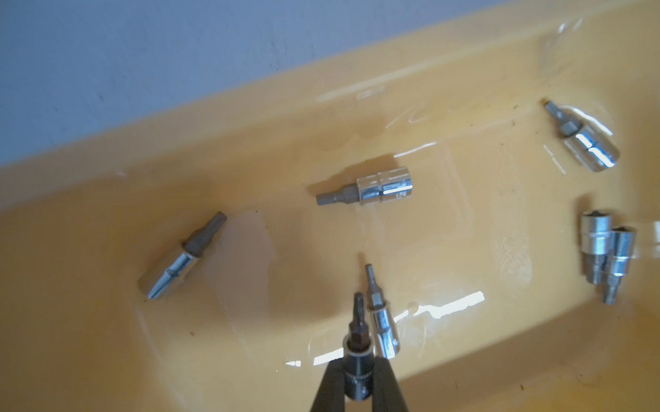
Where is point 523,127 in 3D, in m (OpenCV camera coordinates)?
(0.088, -0.033, 0.114)

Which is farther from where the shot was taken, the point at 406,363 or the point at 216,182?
the point at 406,363

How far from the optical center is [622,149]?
4.73 inches

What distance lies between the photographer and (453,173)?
114mm

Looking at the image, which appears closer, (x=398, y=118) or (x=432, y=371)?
(x=398, y=118)

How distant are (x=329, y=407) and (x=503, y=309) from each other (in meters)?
0.108

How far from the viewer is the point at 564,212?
122 mm

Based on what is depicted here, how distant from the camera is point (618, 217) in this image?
0.410ft

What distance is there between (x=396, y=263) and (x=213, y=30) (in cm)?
12.0

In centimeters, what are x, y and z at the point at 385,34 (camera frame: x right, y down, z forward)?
(2.3, -6.6, 10.6)

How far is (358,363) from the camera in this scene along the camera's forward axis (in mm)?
81

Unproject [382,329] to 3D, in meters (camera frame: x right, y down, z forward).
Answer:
(0.024, 0.053, 0.115)

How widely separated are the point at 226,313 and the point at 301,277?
3.6cm

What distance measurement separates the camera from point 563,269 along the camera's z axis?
0.127 metres

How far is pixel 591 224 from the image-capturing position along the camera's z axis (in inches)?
4.69

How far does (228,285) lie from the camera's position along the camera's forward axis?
0.368 feet

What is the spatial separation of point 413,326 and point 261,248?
0.082 metres

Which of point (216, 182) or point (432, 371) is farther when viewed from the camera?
point (432, 371)

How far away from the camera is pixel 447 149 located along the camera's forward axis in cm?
11.2

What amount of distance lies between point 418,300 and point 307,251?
0.059 m

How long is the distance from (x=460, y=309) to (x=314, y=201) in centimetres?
8.9
